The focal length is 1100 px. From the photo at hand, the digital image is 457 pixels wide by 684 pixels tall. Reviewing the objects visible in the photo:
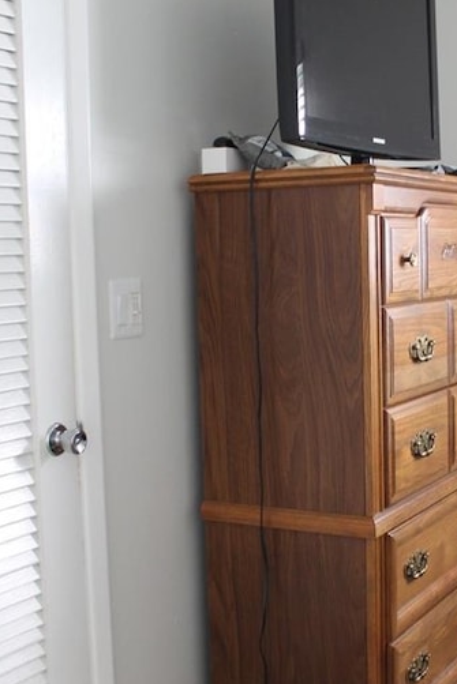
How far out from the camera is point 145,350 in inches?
104

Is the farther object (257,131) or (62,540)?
(257,131)

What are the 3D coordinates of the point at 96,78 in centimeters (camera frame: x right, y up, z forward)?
(-29, 58, 247)

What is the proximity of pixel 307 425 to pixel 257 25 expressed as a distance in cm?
117

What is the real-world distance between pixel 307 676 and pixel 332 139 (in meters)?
1.30

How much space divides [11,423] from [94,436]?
9.8 inches

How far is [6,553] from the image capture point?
2243 mm

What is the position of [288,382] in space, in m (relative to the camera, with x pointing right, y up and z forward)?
(0.14, -0.09, 2.58)

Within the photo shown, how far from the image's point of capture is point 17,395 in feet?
7.47

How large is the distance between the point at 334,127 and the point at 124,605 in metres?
1.24

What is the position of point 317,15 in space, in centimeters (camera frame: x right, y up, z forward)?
(21, 77, 262)

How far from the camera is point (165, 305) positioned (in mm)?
2698

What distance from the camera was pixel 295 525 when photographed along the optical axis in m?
2.60

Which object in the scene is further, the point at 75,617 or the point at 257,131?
the point at 257,131

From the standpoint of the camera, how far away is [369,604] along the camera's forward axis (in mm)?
2536

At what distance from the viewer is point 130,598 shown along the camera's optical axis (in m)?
2.60

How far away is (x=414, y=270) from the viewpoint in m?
2.66

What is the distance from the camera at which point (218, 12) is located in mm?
2881

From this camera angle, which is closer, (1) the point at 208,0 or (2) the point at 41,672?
(2) the point at 41,672

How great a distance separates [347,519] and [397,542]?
158 mm

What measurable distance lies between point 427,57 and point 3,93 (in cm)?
143
